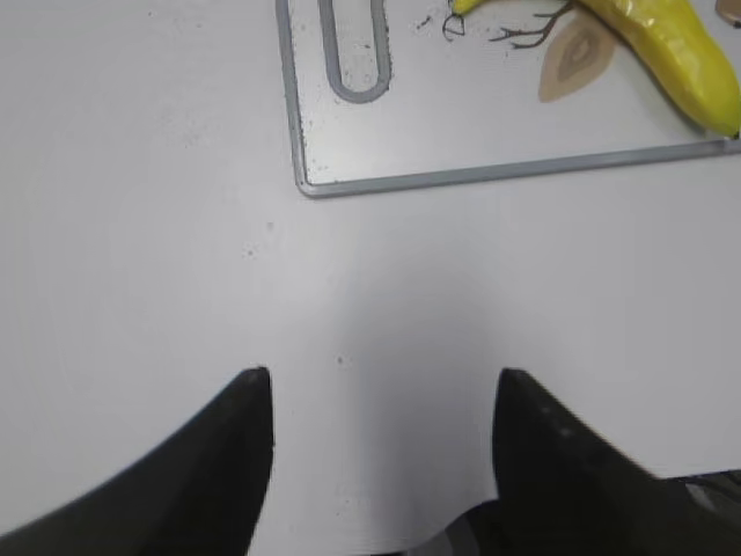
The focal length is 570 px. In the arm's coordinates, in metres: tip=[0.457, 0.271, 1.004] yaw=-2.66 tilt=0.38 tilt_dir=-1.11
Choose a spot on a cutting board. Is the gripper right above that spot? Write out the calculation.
Cutting board: pixel (463, 175)
Spot straight below the gripper: (373, 321)
Error right in the picture ~ 0.054 m
Error up in the picture ~ 0.093 m
Picture right, in the arm's axes = (cos(yaw), sin(yaw)) = (cos(-2.66), sin(-2.66)) = (-0.886, -0.463)
Picture up, in the arm's axes = (-sin(yaw), cos(yaw)) = (0.463, -0.886)
Move = error right * picture right + error up * picture up = 0.054 * (-0.886, -0.463) + 0.093 * (0.463, -0.886) = (-0.005, -0.107) m
New position = tip + move = (0.457, 0.271) + (-0.005, -0.107) = (0.452, 0.164) m
Distance to move = sqrt((-0.005)**2 + (-0.107)**2) = 0.107 m
Lined up (within 0.02 m)? 0.107 >= 0.02, so no
